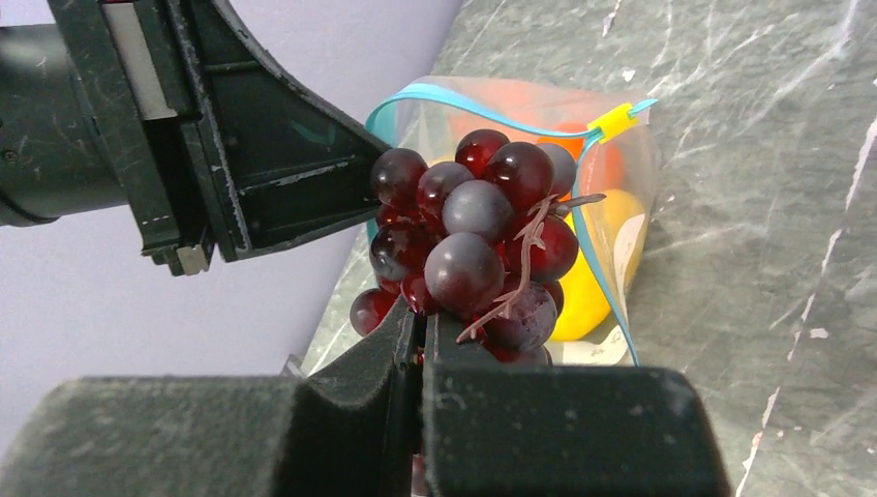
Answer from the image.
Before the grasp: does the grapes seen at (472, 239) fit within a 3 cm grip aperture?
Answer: yep
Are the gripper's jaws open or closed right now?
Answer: The gripper looks partly closed, with its jaws around the item it is handling.
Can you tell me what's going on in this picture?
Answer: A black gripper is holding a bunch of dark red grapes in front of a clear bag with colourful items inside, on a grey marbled surface.
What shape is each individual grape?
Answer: Round, like a small ball
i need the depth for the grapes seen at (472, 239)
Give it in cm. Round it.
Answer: 11
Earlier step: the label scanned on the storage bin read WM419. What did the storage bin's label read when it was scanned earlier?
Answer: WM419
